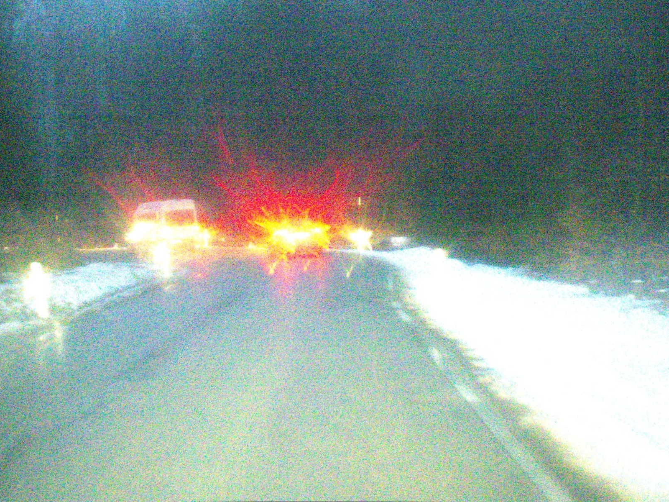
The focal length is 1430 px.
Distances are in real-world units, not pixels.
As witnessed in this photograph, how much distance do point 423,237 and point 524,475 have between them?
5360 centimetres

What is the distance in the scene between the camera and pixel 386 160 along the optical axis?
64830 millimetres

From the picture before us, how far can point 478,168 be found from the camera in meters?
60.0

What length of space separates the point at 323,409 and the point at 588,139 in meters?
23.0

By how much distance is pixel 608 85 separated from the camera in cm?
3988

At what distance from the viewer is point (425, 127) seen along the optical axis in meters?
65.1

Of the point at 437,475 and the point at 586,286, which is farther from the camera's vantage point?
the point at 586,286

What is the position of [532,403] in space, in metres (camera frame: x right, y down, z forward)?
(1.69, 1.28, 12.22)

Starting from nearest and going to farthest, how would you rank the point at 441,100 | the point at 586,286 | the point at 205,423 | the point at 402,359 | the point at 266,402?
1. the point at 205,423
2. the point at 266,402
3. the point at 402,359
4. the point at 586,286
5. the point at 441,100

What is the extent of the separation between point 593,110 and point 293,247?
2138 cm

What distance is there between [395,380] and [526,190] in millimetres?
42758

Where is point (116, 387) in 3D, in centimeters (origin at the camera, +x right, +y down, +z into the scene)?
(-203, 126, 1328)

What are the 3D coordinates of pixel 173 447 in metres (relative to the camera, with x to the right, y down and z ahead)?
(-1.06, 1.28, 9.41)

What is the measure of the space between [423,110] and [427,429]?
56.3 m

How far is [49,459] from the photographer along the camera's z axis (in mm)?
9193

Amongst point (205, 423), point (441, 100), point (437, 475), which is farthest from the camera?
point (441, 100)

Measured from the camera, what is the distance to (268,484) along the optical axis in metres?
8.21

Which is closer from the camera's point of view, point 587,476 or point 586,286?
point 587,476

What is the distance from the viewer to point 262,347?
17120 millimetres

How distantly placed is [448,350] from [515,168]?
140 feet

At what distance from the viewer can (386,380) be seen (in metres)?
13.3

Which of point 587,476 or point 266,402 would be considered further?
point 266,402

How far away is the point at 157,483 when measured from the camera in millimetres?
8199
